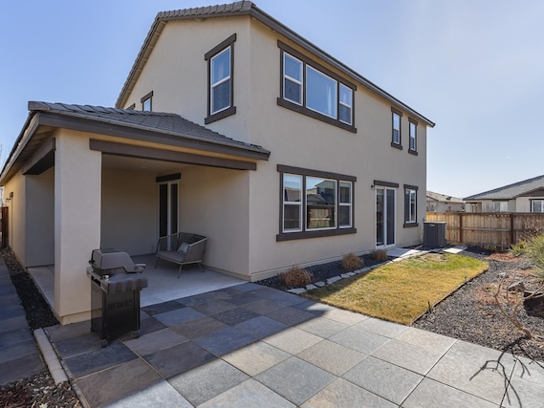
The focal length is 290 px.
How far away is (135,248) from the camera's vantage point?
1080 centimetres

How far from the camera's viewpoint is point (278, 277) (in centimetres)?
756

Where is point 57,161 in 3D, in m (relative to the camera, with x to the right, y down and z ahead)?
(-3.36, -0.68, 4.81)

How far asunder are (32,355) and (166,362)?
1.83 meters

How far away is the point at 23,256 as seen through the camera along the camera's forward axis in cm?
932

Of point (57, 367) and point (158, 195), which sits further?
point (158, 195)

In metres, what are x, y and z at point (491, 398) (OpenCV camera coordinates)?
(2.10, 1.86, 2.71)

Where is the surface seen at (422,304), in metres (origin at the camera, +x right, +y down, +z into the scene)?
(2.84, 1.90, 5.43)

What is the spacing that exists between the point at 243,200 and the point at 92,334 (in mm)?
4041

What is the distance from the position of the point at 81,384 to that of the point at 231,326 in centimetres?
199

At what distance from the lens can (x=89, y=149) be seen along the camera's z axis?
497cm

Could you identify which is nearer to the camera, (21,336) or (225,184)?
(21,336)

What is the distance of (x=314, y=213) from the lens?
29.3 feet

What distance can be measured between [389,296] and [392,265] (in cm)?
356

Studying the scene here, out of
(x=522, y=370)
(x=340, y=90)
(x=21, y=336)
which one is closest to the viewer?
(x=522, y=370)

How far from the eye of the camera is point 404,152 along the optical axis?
13.8m

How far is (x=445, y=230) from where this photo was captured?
44.1 ft

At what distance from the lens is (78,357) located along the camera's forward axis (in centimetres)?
374

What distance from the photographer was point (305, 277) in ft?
23.1

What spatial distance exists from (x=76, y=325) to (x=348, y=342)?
4.20 metres

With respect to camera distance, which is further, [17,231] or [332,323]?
[17,231]

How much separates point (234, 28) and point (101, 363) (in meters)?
7.76

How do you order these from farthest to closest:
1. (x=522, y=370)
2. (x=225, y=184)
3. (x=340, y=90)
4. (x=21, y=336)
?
1. (x=340, y=90)
2. (x=225, y=184)
3. (x=21, y=336)
4. (x=522, y=370)
